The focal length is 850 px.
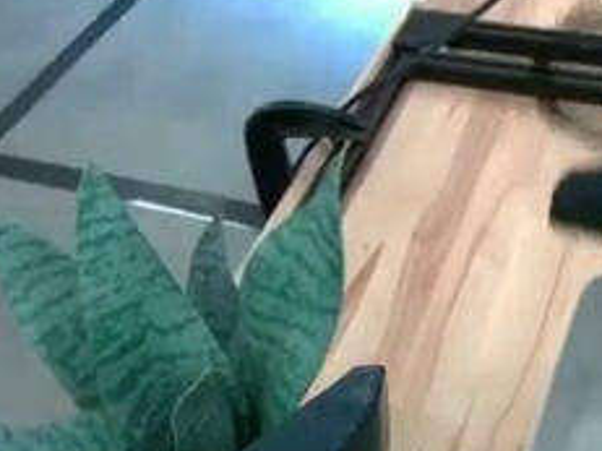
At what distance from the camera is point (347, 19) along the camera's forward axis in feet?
7.547

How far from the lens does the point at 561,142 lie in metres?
0.652

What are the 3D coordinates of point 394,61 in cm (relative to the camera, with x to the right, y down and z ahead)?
(8.4, -14.3, 73.7)

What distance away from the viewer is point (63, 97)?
222.7 cm

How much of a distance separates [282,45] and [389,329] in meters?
1.784

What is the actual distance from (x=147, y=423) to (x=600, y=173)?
0.694ft

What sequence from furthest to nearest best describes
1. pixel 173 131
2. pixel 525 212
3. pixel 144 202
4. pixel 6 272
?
pixel 173 131, pixel 144 202, pixel 525 212, pixel 6 272

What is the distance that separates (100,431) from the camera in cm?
33.8

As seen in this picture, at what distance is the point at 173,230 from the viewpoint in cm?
182.2

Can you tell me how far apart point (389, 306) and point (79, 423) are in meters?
0.269

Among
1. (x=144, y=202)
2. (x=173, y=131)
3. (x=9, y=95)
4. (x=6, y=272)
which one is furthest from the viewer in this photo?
(x=9, y=95)

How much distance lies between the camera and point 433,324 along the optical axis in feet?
1.799

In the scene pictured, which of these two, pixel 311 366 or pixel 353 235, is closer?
pixel 311 366

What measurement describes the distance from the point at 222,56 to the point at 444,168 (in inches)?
66.23

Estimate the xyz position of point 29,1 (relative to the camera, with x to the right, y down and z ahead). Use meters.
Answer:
(-0.762, -0.642, 2.597)

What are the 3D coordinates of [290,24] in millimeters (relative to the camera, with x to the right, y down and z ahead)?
(-19, -537, 2317)

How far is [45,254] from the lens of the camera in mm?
365

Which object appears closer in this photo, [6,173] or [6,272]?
[6,272]

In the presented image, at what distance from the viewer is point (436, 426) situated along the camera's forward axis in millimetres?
496

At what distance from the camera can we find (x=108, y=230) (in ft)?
1.085

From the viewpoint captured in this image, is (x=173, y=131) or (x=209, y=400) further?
(x=173, y=131)

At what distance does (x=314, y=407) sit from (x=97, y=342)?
0.852 ft

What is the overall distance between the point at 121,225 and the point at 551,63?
0.487 meters
